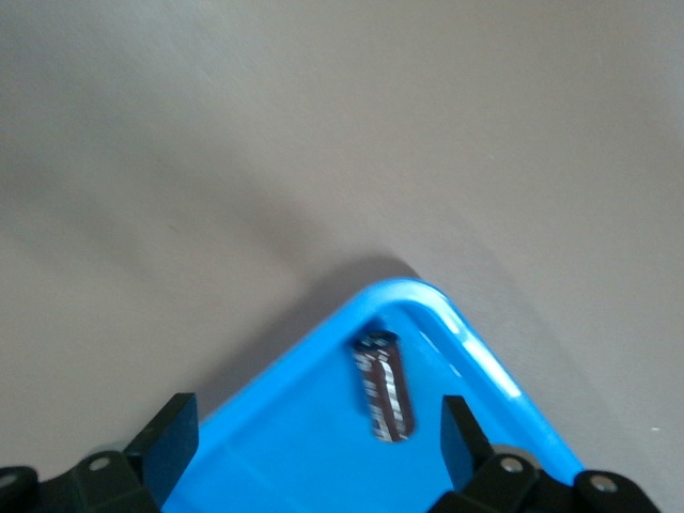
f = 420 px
estimated 3D distance, the surface at (369, 372) to the capacitor at (383, 386) (inches): 0.4
point-to-point distance the surface at (81, 249)–the surface at (149, 414) (inches): 4.3
sensor-to-capacitor at (383, 386) distance (inches): 9.4
estimated 3D distance, the surface at (513, 76) to the surface at (589, 387) (inches): 8.5
lens-to-surface at (81, 249) distance (inches): 9.4
